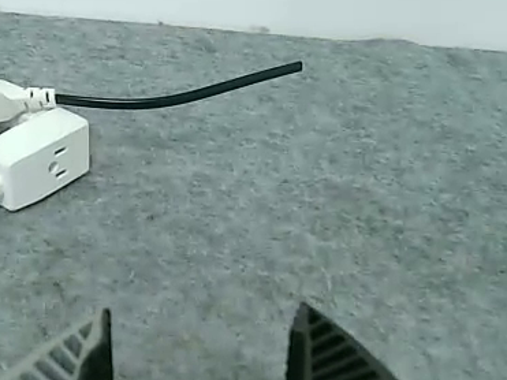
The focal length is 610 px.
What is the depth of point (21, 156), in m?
0.264
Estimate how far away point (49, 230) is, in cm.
27.4
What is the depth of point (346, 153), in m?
0.363
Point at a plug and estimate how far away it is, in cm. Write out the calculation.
Position in the image: (37, 157)
Edge pixels: (16, 124), (54, 192)
Span in pixels = sqrt((54 - 16)**2 + (192 - 124)**2) = 78 px
Physical span ~ 3.5 cm
Depth = focal length * physical span / span in pixels = 610 * 3.5 / 78 = 27.4 cm
